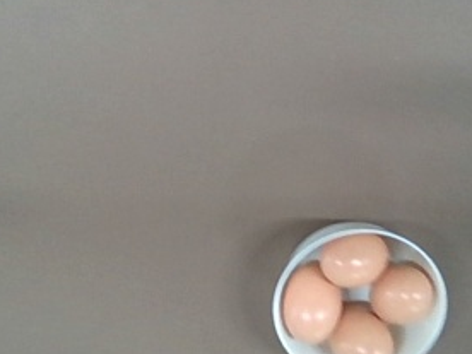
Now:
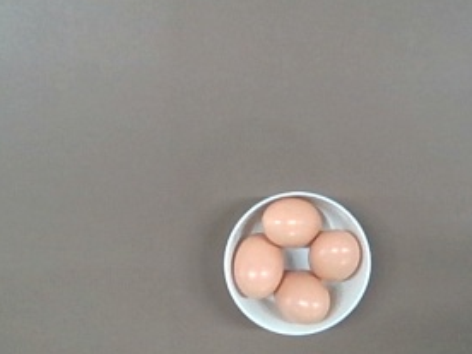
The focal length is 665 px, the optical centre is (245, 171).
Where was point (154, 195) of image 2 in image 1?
[189, 215]
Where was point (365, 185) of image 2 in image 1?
[441, 211]
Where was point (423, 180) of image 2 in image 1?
out of view
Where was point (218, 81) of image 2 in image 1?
[273, 82]
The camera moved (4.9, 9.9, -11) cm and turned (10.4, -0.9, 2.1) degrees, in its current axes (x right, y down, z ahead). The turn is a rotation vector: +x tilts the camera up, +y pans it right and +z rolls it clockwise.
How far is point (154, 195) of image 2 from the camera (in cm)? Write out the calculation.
In image 1: (189, 215)
Lens distortion: small
Without the rotation = (189, 215) rotated by (-10.4, 0.9, -2.1) degrees = (202, 341)
Parallax in y = 341 - 195 = 146 px
Pixels from centre = 341 - 171 = 170 px
Depth = (focal length * move down - pixels from centre * move ahead) / parallax = (665 * 9.9 - 170 * (-11)) / 146 = (6583.5 - (-1870)) / 146 = 8453.5 / 146 = 57.9 cm
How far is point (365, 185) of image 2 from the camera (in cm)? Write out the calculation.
In image 1: (441, 211)
Lens distortion: small
Without the rotation = (441, 211) rotated by (-10.4, 0.9, -2.1) degrees = (462, 328)
Parallax in y = 328 - 185 = 143 px
Pixels from centre = 328 - 171 = 157 px
Depth = (focal length * move down - pixels from centre * move ahead) / parallax = (665 * 9.9 - 157 * (-11)) / 143 = (6583.5 - (-1727)) / 143 = 8310.5 / 143 = 58.1 cm
